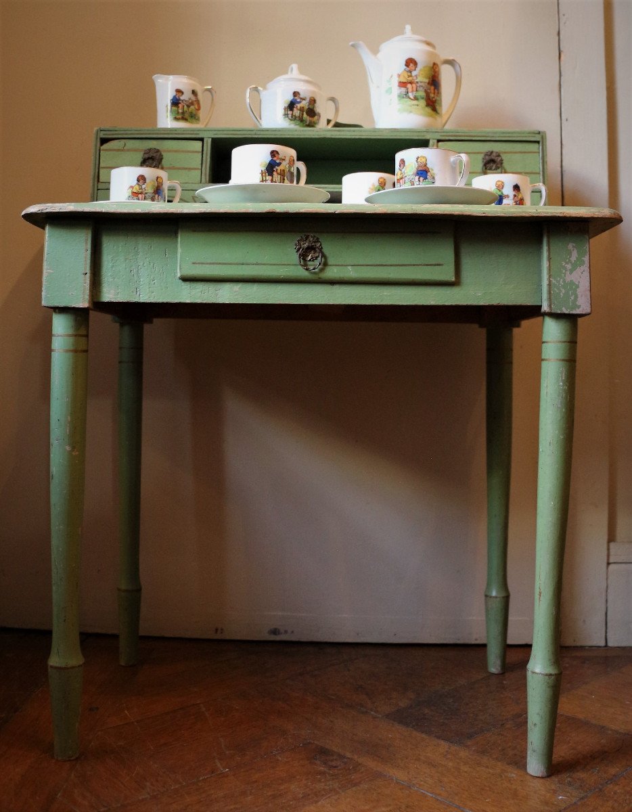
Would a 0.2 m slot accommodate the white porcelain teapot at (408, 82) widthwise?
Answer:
Yes
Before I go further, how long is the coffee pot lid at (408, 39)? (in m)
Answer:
0.05 m
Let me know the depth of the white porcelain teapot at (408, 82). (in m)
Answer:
1.21 m
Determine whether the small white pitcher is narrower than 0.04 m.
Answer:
No
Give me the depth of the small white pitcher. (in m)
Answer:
1.26 m
